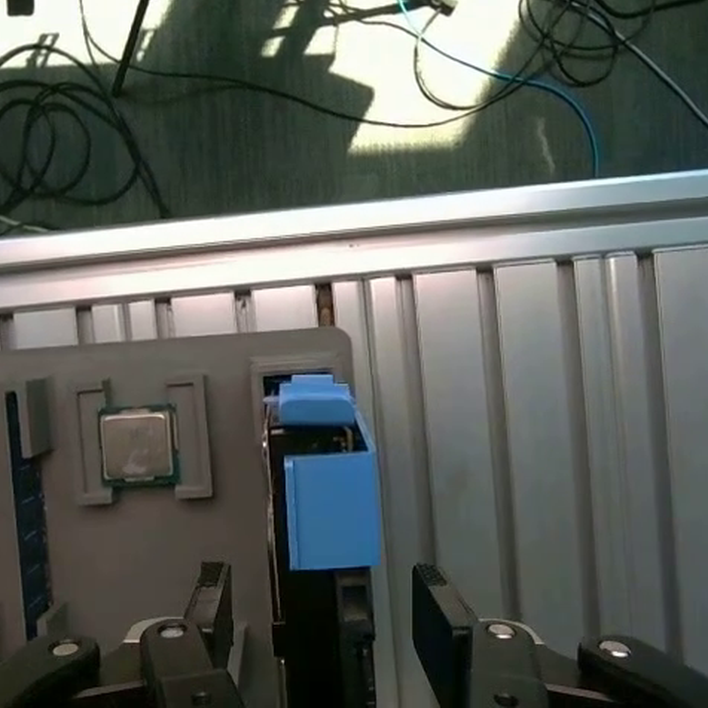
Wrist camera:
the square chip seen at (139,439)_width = 3.4 cm
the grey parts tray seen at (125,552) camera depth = 28.7 cm
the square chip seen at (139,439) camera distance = 27.2 cm
